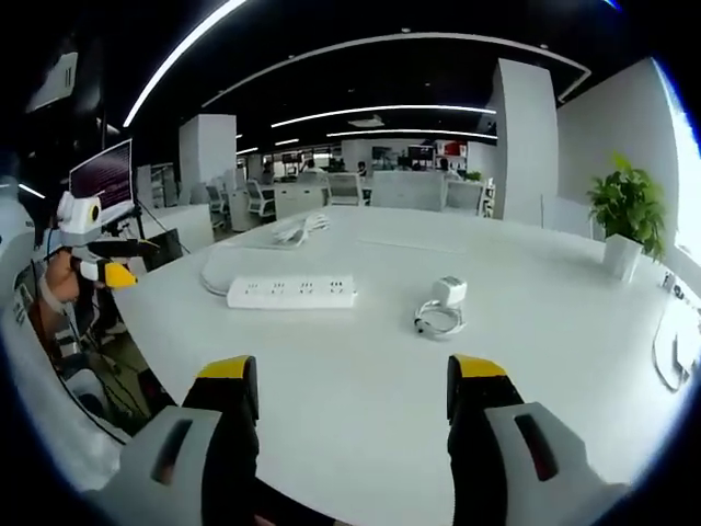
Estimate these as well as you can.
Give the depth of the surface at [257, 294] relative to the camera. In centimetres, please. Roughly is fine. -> 33 centimetres
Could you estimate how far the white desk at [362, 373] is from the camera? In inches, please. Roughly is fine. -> 9 inches
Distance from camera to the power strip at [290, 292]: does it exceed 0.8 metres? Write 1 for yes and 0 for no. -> 0
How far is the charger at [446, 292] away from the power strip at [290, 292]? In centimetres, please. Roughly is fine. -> 23 centimetres
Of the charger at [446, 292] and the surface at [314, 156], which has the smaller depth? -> the charger at [446, 292]
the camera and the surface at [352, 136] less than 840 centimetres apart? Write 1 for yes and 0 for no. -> 1
